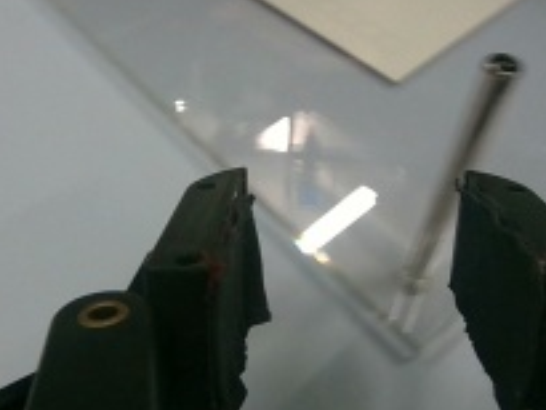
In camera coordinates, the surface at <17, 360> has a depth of 136 millimeters.
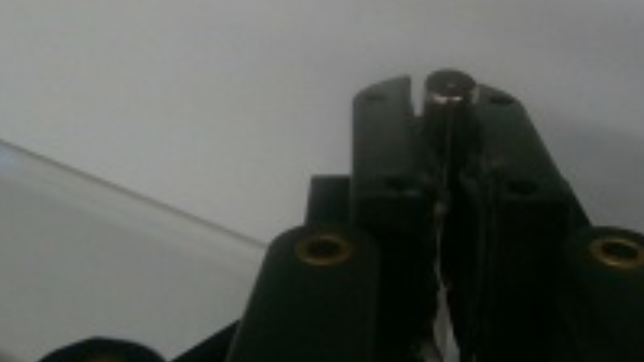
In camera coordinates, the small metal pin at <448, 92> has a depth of 101 millimeters.
